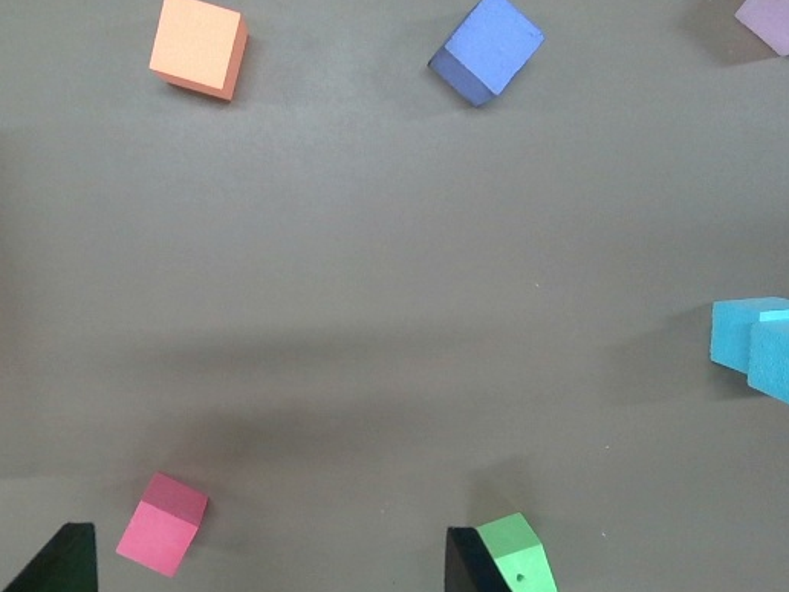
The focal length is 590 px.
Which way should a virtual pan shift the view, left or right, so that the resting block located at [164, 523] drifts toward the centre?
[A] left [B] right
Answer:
A
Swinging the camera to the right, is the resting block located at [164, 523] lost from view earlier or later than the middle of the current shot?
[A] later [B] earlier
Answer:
B
